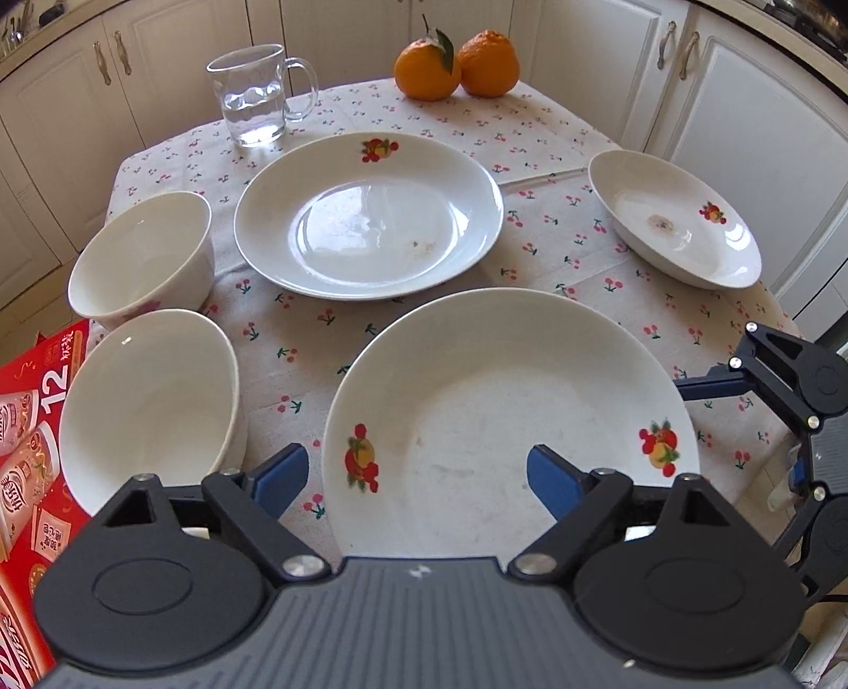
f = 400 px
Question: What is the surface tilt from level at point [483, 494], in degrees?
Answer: 5 degrees

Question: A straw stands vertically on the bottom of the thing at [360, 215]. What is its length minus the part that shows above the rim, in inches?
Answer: 1.2 inches

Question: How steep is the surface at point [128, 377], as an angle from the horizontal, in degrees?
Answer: 61 degrees

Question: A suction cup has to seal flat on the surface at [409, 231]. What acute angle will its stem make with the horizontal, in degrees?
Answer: 89 degrees

